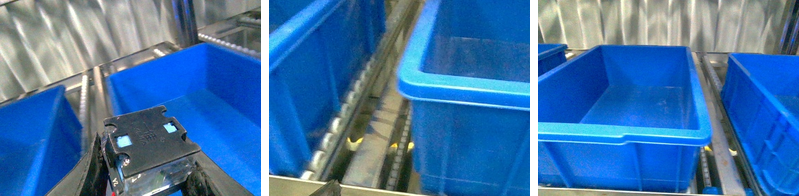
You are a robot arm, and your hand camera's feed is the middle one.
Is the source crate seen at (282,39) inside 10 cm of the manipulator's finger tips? No
